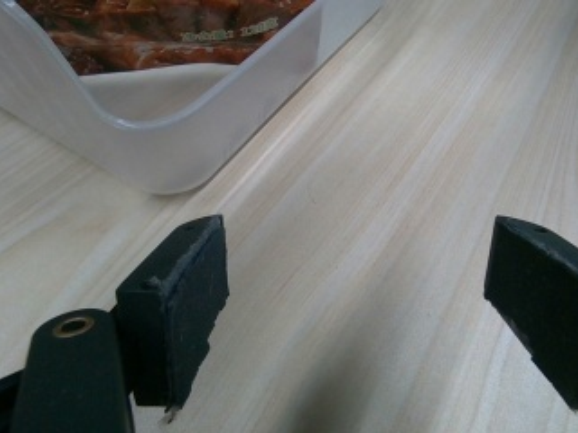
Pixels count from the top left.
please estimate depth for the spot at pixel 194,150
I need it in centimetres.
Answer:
around 15.0 cm
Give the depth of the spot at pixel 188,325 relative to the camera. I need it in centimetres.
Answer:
around 7.5 cm
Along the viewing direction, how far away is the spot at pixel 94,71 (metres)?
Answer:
around 0.207 m
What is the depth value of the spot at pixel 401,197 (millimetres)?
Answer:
around 177 mm
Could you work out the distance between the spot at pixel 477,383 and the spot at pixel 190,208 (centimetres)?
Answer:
around 13.2 cm
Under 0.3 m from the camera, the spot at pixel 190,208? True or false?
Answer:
true
